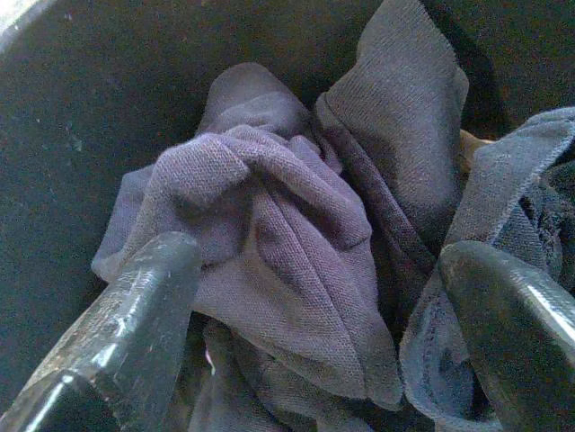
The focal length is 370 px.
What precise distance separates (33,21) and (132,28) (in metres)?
0.04

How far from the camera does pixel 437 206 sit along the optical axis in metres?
0.13

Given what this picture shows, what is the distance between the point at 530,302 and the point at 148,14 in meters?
0.16

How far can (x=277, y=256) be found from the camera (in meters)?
0.11

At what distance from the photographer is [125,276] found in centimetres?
7.2

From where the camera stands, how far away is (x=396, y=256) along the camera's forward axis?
0.427 feet

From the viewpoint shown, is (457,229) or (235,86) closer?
(457,229)

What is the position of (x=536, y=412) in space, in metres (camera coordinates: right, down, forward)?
(0.044, 0.035, 0.065)

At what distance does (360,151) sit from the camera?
0.14m

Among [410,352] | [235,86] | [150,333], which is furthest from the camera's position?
[235,86]

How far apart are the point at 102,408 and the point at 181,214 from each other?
62mm

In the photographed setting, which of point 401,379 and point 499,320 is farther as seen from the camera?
point 401,379

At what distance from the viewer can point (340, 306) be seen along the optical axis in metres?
0.11

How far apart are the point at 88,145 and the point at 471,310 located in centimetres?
15.3

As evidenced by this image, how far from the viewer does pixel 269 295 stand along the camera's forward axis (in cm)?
11.2

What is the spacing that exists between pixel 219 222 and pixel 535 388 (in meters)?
0.09

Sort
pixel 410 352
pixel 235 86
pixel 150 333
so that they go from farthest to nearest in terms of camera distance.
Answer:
pixel 235 86 > pixel 410 352 > pixel 150 333

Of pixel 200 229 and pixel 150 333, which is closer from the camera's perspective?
pixel 150 333

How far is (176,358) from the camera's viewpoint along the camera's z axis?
0.08 m

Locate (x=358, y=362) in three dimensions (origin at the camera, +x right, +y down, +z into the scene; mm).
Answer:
(20, 42, 105)

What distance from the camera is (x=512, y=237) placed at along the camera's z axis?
0.11m

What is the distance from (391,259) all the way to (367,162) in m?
0.04

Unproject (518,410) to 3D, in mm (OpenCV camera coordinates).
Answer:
(43, 37, 69)
